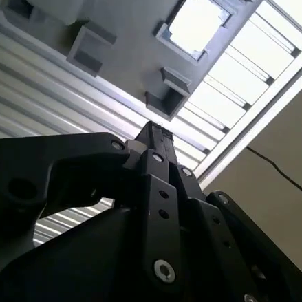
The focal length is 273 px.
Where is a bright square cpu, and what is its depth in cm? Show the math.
Location: (198, 21)
Opposite edges: (178, 11), (213, 36)
Size in the image = sqrt((213 - 178)^2 + (36 - 11)^2) = 43 px
Actual size ≈ 4.3 cm
Depth = focal length * actual size / size in the image = 273 * 4.3 / 43 = 27.3 cm
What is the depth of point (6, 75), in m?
0.32
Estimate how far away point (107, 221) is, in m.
0.08
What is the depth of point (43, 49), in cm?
30.1
